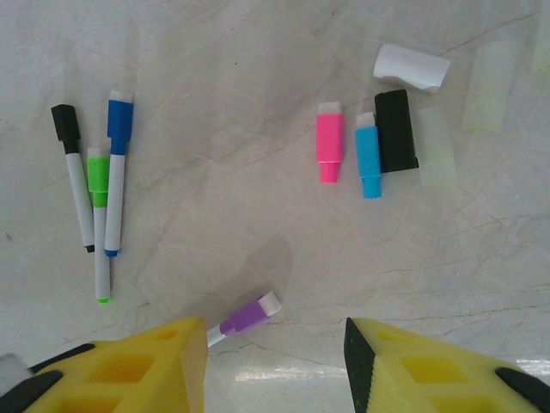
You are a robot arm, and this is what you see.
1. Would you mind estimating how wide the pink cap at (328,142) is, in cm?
1.3 centimeters, roughly.
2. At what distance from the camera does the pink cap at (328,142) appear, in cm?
17.2 centimeters or so.
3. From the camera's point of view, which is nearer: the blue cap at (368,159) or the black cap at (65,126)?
The blue cap, it seems.
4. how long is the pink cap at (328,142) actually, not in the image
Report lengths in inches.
Around 1.6 inches, longest side.
